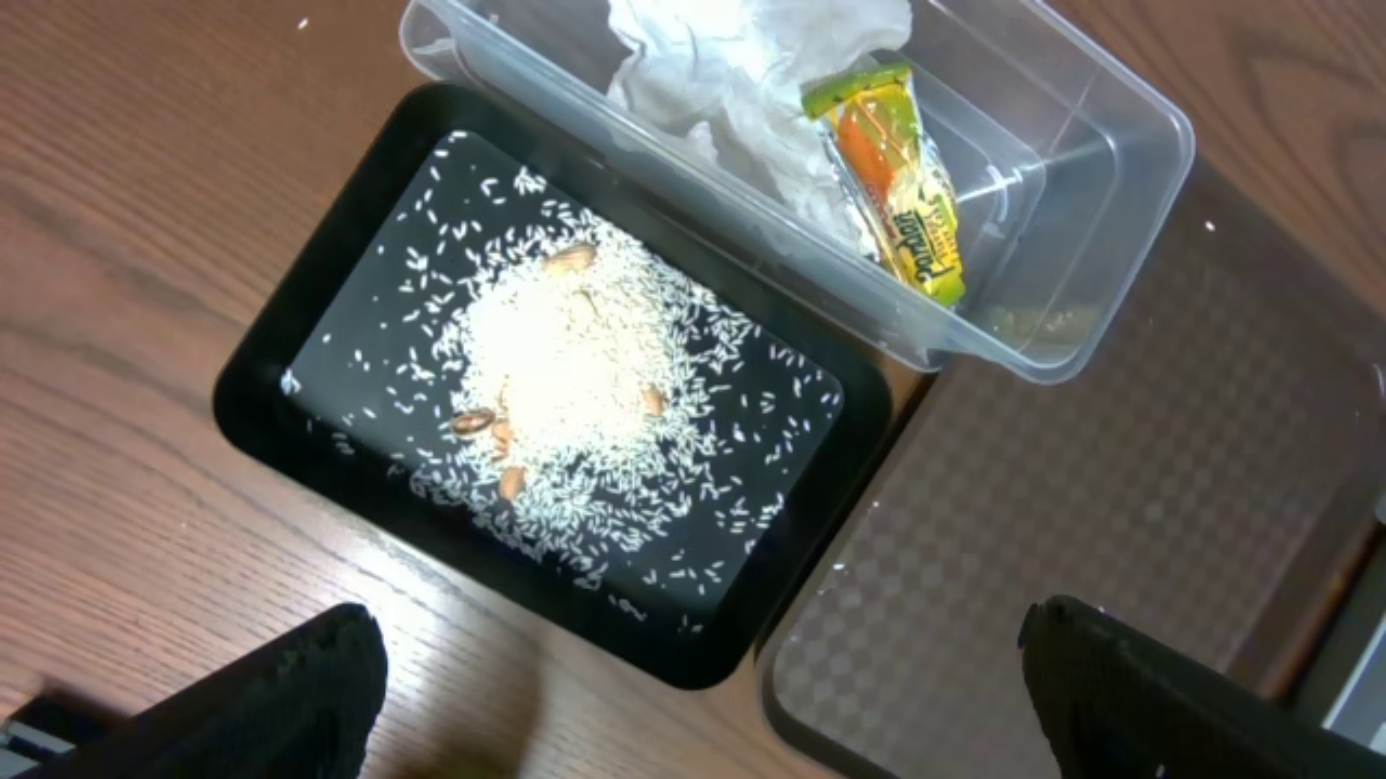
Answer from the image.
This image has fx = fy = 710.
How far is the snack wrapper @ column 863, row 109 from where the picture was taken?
Approximately 329 millimetres.
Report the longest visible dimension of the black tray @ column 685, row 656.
Approximately 296 millimetres.
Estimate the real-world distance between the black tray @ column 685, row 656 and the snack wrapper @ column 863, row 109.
Approximately 289 millimetres.
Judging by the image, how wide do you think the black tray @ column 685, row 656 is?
Approximately 210 millimetres.
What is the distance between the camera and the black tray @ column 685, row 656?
Approximately 372 millimetres.
